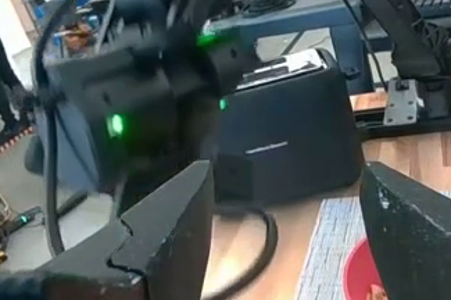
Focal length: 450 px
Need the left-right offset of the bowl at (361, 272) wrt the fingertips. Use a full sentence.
To line the gripper up with the bowl at (361, 272), it needs to move 3.6 inches right.
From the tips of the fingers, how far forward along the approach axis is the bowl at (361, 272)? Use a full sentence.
Counting only the direction the gripper points, the bowl at (361, 272) is ahead of the jaw tips by 9.2 inches.
